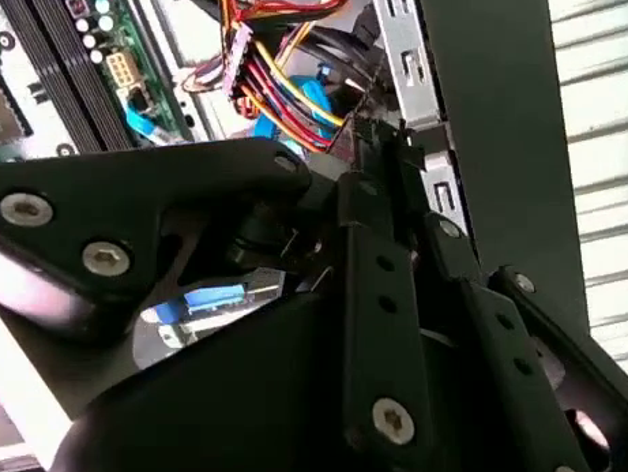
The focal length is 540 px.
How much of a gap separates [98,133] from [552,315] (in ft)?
1.036

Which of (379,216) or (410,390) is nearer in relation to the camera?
(410,390)

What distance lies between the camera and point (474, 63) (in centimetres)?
16.2

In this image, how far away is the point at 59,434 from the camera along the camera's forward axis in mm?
65

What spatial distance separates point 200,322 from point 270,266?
5.50 inches

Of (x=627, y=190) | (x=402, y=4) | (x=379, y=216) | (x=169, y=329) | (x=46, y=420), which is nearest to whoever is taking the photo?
(x=46, y=420)

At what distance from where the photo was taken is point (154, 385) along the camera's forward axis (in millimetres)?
65

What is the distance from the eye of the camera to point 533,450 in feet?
0.232

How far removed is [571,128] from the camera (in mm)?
346

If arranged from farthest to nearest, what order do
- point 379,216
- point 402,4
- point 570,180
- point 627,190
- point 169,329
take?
point 627,190, point 169,329, point 570,180, point 402,4, point 379,216

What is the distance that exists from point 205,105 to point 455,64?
0.219 m

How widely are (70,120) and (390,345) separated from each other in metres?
0.326

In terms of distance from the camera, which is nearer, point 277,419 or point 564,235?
point 277,419

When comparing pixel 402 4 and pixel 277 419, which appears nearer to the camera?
pixel 277 419

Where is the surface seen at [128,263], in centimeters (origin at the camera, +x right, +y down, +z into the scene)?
(-2.5, 0.4, 7.5)

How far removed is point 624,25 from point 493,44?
0.700 feet

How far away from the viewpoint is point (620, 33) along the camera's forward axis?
1.027 feet

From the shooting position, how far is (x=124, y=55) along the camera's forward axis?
316mm

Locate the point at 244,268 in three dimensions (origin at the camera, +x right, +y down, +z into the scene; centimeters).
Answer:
(-1.4, 0.6, 11.2)

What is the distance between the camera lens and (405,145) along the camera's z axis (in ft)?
0.523

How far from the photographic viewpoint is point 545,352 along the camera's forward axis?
11.0cm

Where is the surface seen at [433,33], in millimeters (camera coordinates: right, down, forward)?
(36, -61, 158)

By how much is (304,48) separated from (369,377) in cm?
22.4
